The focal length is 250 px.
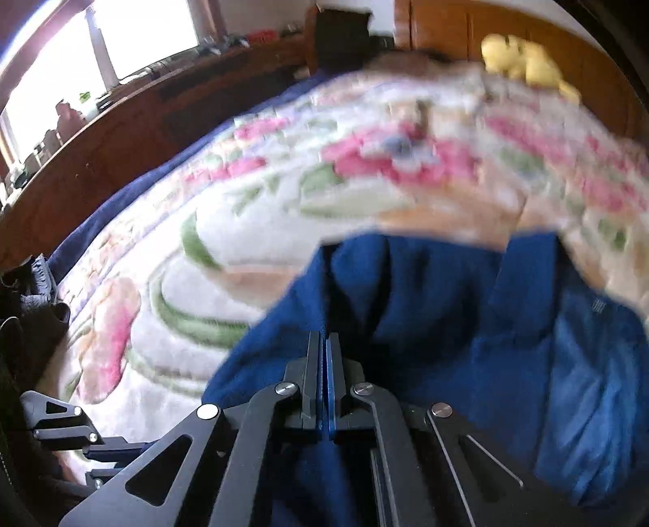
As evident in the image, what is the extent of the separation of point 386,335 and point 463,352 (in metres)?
0.05

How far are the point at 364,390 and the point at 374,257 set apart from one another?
0.08 metres

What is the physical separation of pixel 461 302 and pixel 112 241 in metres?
0.49

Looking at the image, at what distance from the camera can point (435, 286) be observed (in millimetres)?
136

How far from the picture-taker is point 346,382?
0.272ft

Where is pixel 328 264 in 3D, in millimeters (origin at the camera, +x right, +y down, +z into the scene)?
(1, -3, 148)

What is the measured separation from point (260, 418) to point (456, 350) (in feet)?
0.38

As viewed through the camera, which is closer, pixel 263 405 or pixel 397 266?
pixel 263 405

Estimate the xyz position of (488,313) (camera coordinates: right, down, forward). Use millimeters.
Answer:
(98, 27, 130)

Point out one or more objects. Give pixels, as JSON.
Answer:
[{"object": "bright window", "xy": [142, 36]}]

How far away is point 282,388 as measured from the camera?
0.250 feet

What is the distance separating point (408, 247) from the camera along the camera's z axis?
14.9 cm

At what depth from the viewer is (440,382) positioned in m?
0.12

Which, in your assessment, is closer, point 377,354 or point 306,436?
point 306,436

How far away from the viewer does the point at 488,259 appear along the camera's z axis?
142 mm

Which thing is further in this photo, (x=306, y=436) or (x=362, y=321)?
(x=362, y=321)

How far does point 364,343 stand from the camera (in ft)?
0.42

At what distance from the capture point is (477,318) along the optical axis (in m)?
0.13
